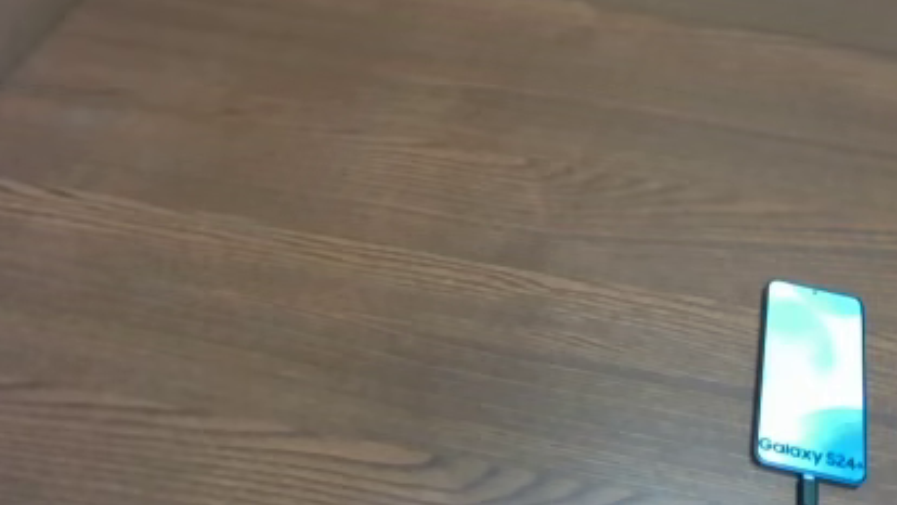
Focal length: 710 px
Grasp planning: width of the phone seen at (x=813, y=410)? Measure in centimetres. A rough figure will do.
8 cm
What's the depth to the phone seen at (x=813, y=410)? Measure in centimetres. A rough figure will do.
49 cm
